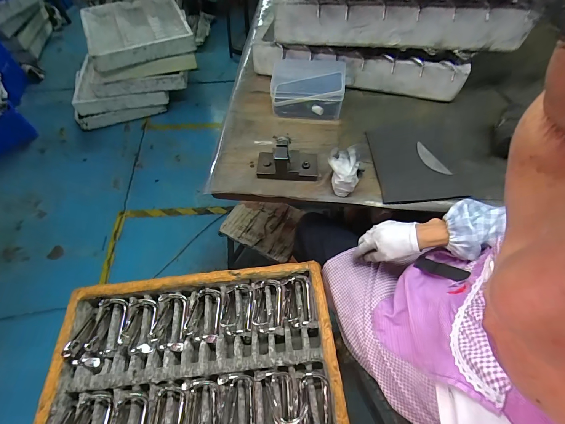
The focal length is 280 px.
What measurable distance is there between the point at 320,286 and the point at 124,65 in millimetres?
1784

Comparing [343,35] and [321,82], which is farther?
[321,82]

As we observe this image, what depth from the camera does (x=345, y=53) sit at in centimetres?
74.9

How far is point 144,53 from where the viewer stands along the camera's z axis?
5.386 ft

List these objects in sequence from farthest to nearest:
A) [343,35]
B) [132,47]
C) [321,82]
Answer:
[132,47] → [321,82] → [343,35]

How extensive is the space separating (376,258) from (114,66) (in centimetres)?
187.4

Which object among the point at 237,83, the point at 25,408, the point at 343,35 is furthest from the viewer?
the point at 25,408

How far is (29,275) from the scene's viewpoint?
1389 mm

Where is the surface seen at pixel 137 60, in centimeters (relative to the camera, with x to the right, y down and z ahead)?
(-83.5, -86.3, 166.8)

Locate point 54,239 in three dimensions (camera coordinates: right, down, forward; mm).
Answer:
(-1194, 145, 1476)

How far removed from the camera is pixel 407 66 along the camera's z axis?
731 millimetres

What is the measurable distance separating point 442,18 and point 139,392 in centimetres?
96.9

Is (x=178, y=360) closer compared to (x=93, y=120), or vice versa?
(x=178, y=360)

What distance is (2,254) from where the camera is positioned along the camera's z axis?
1478 millimetres

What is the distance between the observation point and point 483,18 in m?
0.601

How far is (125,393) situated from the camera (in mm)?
538

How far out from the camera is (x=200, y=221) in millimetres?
1544

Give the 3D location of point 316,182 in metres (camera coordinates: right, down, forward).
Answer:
(0.077, -0.064, 0.644)

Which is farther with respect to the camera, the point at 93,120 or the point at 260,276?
the point at 93,120

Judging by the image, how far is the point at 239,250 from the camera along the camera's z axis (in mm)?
1327

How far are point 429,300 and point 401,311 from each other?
60mm

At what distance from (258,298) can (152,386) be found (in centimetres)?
26.8

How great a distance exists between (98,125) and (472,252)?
230.2 cm
